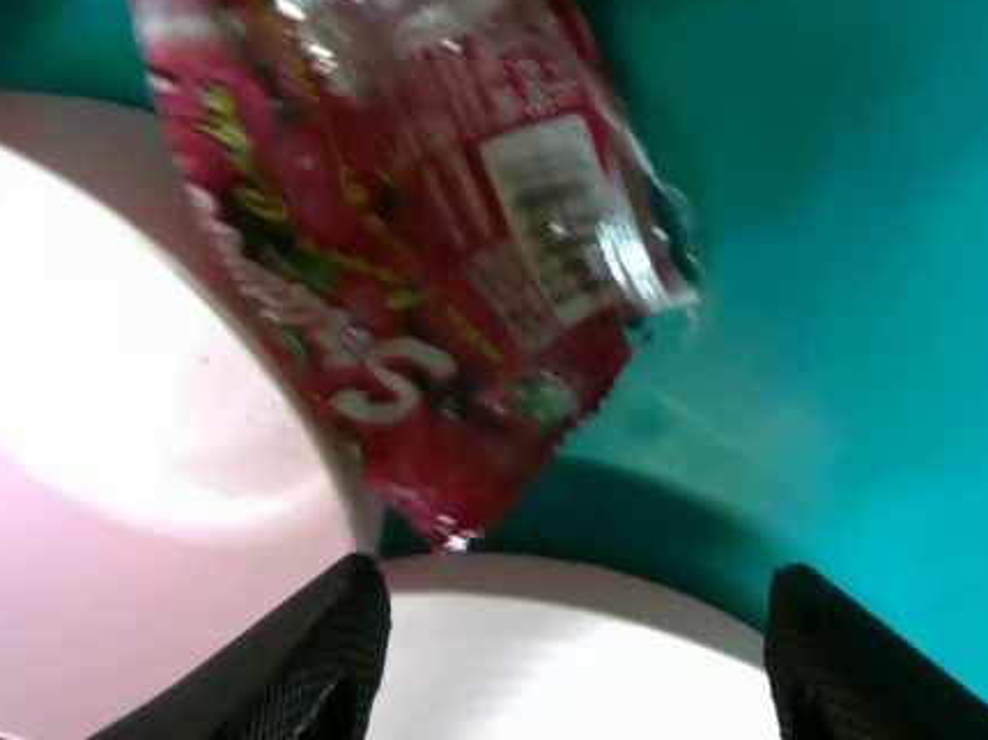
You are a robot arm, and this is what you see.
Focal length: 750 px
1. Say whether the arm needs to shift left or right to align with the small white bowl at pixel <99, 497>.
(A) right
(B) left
(B) left
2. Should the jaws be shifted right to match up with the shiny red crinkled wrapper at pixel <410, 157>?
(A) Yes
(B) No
(B) No
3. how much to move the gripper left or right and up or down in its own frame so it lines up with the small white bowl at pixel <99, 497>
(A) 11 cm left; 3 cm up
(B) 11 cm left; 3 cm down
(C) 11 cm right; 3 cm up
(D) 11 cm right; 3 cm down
(B) 11 cm left; 3 cm down
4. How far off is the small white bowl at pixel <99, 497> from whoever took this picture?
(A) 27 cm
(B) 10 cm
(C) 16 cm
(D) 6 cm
(C) 16 cm
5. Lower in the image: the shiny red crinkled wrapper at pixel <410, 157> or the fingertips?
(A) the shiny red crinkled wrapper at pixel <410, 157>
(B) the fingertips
(B) the fingertips
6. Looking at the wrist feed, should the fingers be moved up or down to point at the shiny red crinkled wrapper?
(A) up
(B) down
(A) up
